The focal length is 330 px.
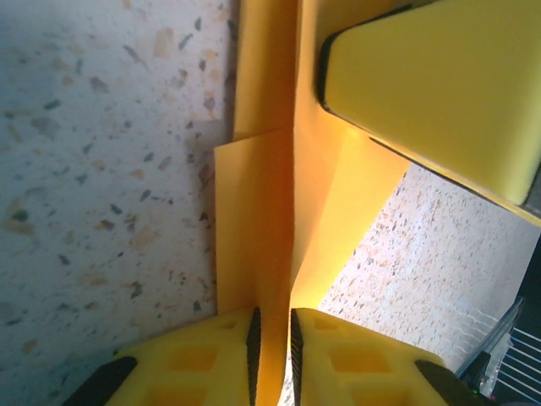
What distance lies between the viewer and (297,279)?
0.335ft

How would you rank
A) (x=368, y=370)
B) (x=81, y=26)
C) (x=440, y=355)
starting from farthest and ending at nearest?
(x=440, y=355)
(x=368, y=370)
(x=81, y=26)

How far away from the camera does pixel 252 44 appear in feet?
0.219

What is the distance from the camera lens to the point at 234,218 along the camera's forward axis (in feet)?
0.255

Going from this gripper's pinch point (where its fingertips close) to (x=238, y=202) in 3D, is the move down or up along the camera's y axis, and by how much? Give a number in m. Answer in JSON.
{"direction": "up", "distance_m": 0.034}

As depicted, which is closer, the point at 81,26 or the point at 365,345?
the point at 81,26

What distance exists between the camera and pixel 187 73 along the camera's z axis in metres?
0.061

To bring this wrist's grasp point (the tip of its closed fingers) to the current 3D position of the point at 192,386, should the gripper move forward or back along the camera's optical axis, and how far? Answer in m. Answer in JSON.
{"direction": "back", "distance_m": 0.035}

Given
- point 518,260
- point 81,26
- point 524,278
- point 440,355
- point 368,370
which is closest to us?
point 81,26

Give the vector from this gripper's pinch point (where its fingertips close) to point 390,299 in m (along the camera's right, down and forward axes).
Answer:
(0.058, 0.013, 0.069)

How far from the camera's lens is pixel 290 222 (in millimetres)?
90

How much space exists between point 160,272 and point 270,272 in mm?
32

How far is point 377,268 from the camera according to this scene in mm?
141

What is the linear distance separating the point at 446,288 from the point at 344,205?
0.163m

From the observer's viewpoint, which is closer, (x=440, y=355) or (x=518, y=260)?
(x=440, y=355)

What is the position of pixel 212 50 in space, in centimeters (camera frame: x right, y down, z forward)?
(-1.1, -2.9, 6.3)

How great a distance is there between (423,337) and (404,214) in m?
0.127

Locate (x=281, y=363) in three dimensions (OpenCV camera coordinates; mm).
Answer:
(3, 50, 101)

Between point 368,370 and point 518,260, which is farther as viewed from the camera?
point 518,260

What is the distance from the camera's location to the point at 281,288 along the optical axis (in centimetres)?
9.5

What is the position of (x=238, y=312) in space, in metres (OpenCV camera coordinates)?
(-0.008, 0.028, 0.084)

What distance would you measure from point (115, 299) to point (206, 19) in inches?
2.22

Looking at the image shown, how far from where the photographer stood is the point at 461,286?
0.254 meters

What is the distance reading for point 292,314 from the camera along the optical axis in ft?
0.284

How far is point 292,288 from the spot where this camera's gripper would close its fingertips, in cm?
1.2

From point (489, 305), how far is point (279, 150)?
0.395 m
